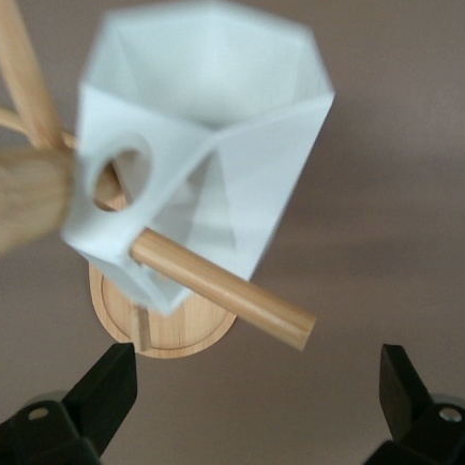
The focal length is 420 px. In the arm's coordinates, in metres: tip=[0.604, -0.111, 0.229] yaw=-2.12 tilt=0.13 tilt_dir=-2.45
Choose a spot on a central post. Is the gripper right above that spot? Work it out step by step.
Central post: at (2, 197)
Where the gripper would land: (243, 246)
Error right in the picture ≈ -0.059 m
Error up in the picture ≈ 0.075 m
Picture right, in the arm's axes = (cos(yaw), sin(yaw)) = (cos(-2.12), sin(-2.12)) = (-0.522, -0.853)
Picture up, in the arm's axes = (-sin(yaw), cos(yaw)) = (0.853, -0.522)
Move = error right × picture right + error up × picture up = -0.059 × (-0.522, -0.853) + 0.075 × (0.853, -0.522) = (0.095, 0.011) m
New position = tip + move = (0.604, -0.111) + (0.095, 0.011) = (0.699, -0.100) m
Length of the move = √(0.095² + 0.011²) = 0.096 m
Lined up (within 0.02 m)? 0.096 ≥ 0.02, so no
